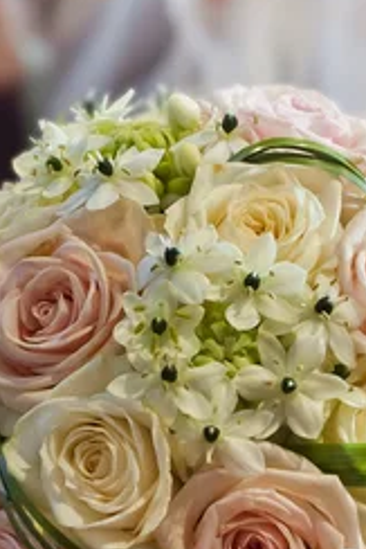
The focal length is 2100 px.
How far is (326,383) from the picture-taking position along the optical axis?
936 millimetres

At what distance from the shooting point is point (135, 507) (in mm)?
925

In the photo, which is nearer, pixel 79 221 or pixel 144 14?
pixel 79 221

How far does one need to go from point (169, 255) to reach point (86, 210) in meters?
0.07

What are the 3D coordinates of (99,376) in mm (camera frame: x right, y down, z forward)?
(-38, 46, 956)

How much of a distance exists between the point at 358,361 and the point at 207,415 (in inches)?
3.2

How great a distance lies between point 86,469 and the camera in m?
0.94

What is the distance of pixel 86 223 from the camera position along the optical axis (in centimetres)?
100

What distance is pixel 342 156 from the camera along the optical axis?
1021mm

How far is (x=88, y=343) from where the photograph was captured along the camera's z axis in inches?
37.9

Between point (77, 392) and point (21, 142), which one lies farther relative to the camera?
point (21, 142)

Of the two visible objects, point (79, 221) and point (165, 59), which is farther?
point (165, 59)

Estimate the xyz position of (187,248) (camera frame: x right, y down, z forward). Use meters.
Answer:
(0.00, -0.01, 0.96)

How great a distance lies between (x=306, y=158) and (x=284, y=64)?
3.68 meters

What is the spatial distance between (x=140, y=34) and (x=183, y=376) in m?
4.15

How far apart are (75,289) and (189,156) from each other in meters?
0.09

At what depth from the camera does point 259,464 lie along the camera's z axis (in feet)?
3.04

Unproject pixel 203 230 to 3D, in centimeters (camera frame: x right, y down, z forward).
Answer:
(1, -2, 97)

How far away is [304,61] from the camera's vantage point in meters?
4.62

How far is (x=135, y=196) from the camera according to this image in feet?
3.26

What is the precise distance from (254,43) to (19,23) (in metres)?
0.83
